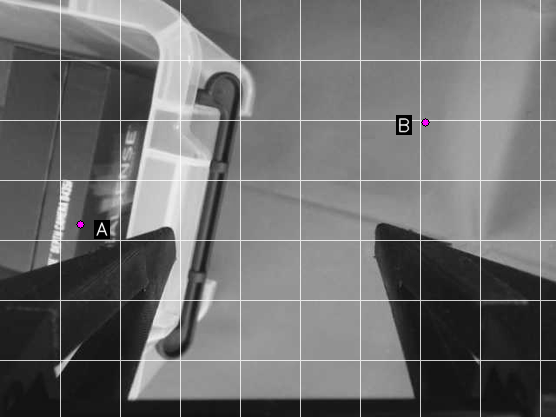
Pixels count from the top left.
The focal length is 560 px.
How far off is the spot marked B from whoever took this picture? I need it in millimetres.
Roughly 374 mm.
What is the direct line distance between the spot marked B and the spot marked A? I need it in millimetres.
Roughly 226 mm.
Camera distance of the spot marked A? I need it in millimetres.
Roughly 286 mm.
